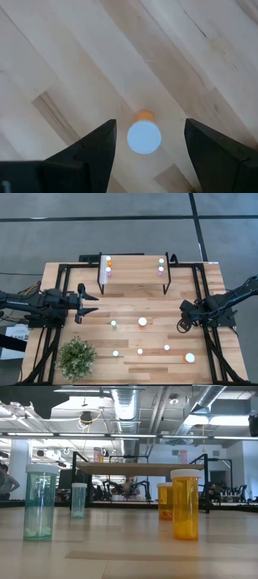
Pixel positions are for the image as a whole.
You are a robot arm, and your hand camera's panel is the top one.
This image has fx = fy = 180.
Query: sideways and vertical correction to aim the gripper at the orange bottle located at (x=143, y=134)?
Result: left by 0.004 m, down by 0.018 m
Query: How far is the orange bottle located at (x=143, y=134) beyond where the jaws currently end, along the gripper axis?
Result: about 0.021 m
